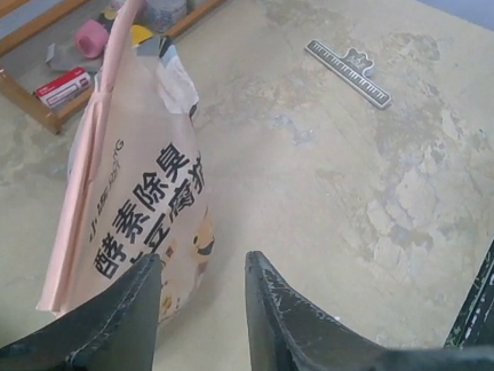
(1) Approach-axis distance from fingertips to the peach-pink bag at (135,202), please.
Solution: 0.109 meters
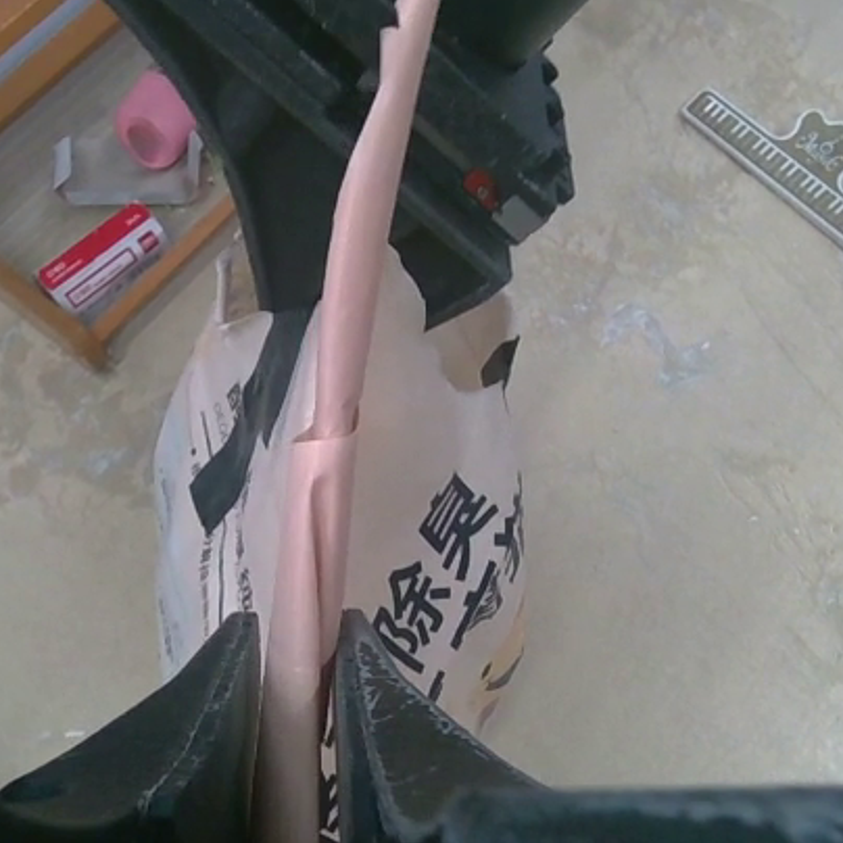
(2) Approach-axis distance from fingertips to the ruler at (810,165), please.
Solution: 0.345 meters
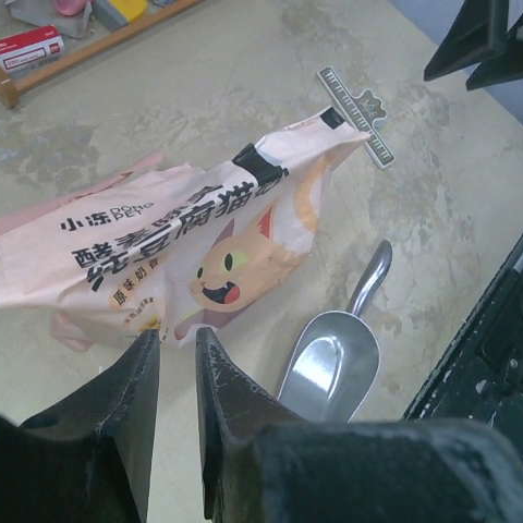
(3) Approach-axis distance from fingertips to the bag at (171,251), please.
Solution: 0.115 meters
